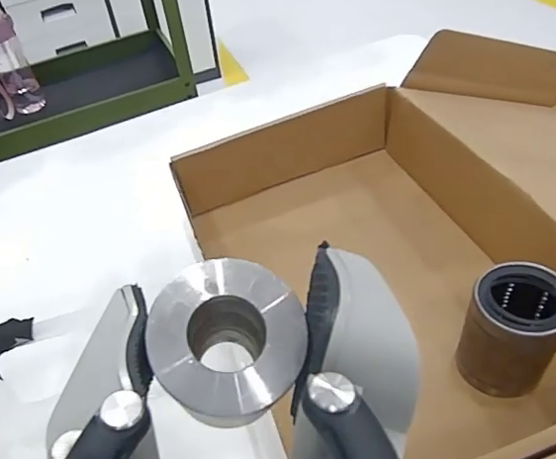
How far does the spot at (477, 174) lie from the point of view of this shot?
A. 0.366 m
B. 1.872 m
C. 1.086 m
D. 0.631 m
A. 0.366 m
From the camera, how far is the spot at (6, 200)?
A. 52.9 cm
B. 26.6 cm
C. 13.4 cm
A. 52.9 cm
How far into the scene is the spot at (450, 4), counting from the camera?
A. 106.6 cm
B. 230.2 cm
B. 230.2 cm
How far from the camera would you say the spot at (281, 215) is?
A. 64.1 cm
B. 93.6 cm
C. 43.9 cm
C. 43.9 cm
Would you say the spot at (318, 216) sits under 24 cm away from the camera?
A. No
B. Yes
A. No
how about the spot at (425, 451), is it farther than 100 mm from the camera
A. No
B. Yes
B. Yes
